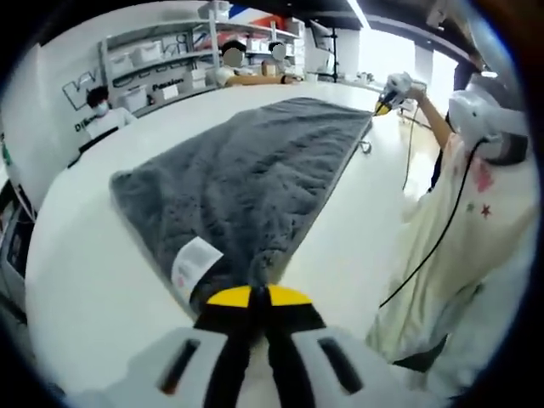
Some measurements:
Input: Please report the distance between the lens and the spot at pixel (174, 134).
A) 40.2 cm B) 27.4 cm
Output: A
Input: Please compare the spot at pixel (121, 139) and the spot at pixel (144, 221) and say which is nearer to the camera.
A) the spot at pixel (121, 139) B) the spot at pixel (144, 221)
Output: B
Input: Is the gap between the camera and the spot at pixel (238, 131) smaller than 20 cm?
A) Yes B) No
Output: B
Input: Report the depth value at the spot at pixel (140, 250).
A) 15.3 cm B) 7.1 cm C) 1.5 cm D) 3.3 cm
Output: A
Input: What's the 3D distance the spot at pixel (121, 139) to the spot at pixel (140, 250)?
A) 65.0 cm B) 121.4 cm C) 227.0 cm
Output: A
